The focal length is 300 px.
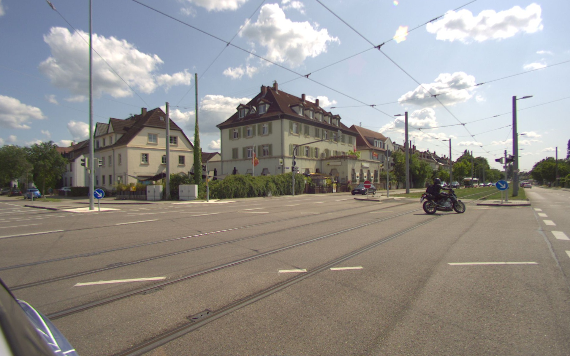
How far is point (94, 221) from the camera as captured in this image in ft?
34.7

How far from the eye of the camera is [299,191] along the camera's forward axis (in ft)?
114

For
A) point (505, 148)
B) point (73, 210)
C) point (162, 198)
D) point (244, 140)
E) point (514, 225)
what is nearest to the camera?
point (514, 225)

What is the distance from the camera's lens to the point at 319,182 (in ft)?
130

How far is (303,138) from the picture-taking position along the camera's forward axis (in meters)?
42.7

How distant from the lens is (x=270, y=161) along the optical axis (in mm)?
40667

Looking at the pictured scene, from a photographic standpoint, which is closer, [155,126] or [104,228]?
[104,228]

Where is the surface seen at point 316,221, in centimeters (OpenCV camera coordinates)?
(121, 147, 1001)

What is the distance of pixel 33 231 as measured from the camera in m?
8.32

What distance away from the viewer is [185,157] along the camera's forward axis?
159ft

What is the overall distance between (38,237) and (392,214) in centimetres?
1162

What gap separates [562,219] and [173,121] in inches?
1857

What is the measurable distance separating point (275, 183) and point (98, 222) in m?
23.3

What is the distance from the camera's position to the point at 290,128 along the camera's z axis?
40103 mm

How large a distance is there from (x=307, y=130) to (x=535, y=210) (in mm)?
33079

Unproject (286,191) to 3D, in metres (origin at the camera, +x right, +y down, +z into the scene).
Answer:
(0.68, 1.55, 33.16)

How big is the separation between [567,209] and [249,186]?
895 inches

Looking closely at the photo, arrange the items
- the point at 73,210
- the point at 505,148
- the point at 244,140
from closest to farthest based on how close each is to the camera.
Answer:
the point at 73,210
the point at 505,148
the point at 244,140

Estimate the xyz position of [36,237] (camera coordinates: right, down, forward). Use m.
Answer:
(-6.33, 1.53, 7.67)

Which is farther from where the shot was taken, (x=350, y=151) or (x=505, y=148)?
(x=350, y=151)

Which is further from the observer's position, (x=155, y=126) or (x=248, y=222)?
(x=155, y=126)

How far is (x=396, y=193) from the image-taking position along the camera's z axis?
88.9ft

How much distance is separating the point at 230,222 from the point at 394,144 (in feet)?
237
